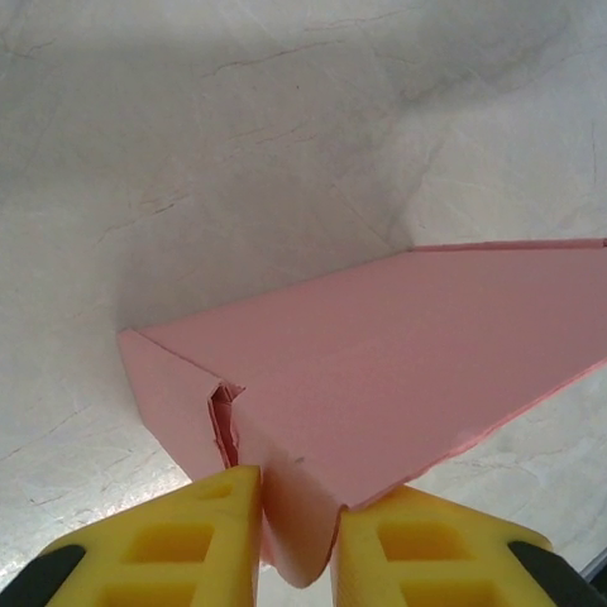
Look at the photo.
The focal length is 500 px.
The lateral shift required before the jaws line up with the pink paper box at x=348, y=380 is 12 mm to the right.
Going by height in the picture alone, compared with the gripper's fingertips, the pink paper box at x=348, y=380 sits higher.
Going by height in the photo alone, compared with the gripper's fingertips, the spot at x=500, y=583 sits lower.
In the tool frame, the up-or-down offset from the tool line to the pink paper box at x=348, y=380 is 12 mm up.
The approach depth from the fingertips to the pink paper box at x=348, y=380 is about 20 mm.
